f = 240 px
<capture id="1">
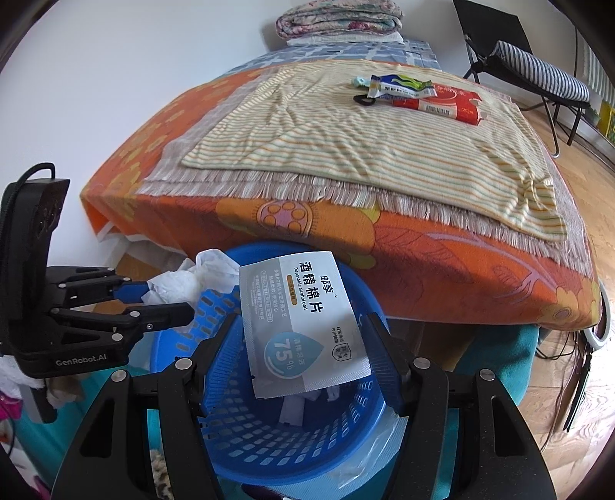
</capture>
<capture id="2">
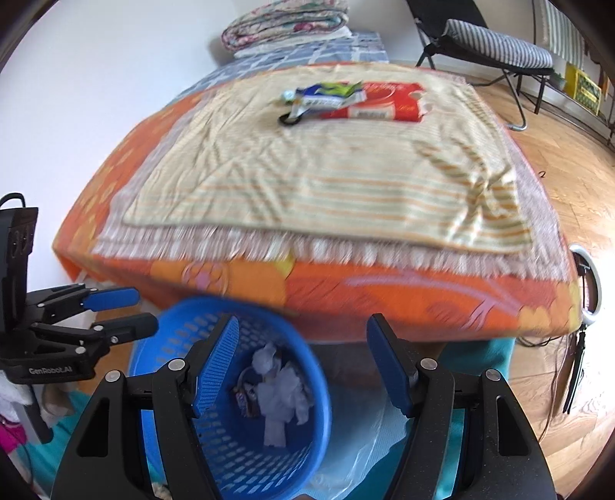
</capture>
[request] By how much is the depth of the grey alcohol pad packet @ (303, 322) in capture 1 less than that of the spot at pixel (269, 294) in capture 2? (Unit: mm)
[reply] 65 mm
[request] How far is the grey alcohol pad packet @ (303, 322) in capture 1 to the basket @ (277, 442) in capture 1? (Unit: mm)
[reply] 243 mm
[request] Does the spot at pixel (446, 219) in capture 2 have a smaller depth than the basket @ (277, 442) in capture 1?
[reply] yes
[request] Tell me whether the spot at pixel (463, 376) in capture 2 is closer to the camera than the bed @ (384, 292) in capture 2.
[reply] yes
